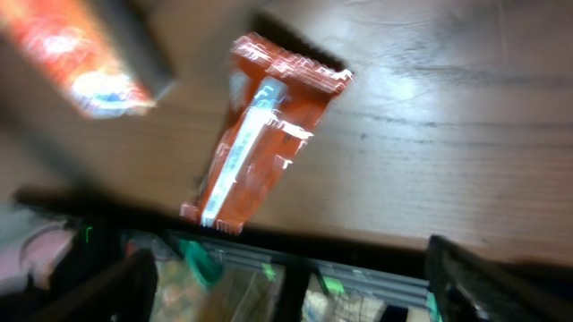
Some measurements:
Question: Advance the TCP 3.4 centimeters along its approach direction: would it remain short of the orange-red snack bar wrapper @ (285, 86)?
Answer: yep

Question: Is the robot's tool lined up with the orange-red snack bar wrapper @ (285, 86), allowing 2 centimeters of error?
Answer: nope

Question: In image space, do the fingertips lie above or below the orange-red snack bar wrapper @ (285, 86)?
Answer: below

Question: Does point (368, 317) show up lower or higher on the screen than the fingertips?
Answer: lower

